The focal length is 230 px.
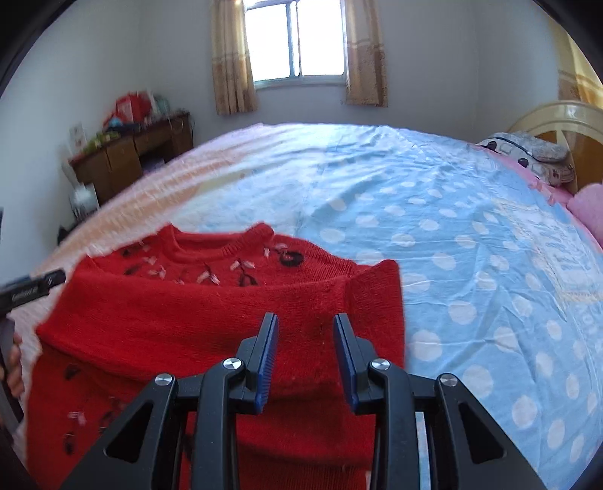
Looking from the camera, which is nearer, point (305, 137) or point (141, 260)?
point (141, 260)

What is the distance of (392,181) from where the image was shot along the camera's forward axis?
0.392m

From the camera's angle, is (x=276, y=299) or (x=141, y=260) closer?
(x=276, y=299)

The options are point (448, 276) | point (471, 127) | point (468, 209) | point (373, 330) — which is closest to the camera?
point (373, 330)

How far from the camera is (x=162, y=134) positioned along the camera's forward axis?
149.2 cm

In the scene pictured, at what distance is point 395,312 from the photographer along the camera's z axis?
0.152 meters

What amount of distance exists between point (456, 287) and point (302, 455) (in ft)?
0.655

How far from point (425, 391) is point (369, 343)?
32 mm

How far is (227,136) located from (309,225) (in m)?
0.992

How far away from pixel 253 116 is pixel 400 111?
50.50 inches

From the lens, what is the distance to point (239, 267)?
8.89 inches

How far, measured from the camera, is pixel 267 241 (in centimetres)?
25.5

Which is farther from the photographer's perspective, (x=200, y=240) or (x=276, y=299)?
(x=200, y=240)

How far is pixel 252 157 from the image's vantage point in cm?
55.7

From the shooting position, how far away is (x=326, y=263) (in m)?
0.221

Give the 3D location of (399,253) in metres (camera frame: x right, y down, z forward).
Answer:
(0.105, -0.007, 0.240)

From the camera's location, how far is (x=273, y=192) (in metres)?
0.371

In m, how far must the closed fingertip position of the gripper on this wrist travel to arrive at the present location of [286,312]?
0.031

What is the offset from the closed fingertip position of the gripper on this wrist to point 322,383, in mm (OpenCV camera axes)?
(9, 30, -18)

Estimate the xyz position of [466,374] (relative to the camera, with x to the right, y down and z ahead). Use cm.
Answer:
(12.1, 8.6, 12.5)

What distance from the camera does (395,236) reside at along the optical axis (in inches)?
10.35

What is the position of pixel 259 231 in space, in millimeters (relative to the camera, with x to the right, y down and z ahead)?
(-51, -32, 262)

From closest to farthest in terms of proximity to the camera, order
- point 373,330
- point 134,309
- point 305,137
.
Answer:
point 373,330
point 134,309
point 305,137

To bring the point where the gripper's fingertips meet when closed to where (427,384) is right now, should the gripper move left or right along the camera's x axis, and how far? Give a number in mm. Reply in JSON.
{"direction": "right", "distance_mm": 43}

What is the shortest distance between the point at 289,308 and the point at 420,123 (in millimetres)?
2070

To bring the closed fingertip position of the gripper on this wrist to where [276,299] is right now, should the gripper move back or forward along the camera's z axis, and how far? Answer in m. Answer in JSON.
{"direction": "forward", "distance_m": 0.038}

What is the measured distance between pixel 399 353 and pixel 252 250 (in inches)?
6.91
